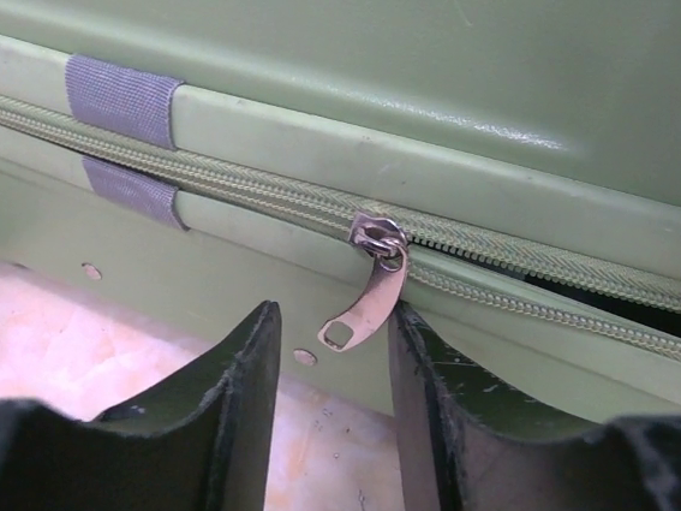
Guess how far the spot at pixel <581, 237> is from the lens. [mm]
About 109 mm.
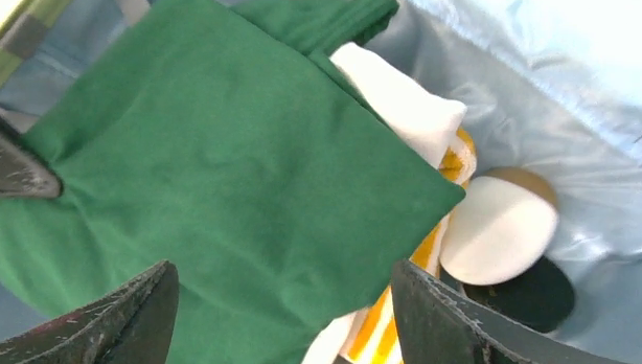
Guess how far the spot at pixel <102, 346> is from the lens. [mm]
About 86 mm.
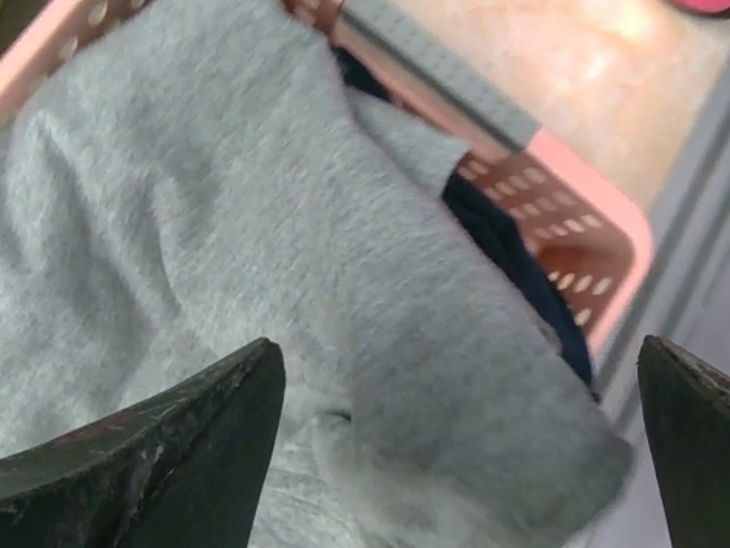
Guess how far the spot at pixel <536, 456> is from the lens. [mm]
About 148 mm.
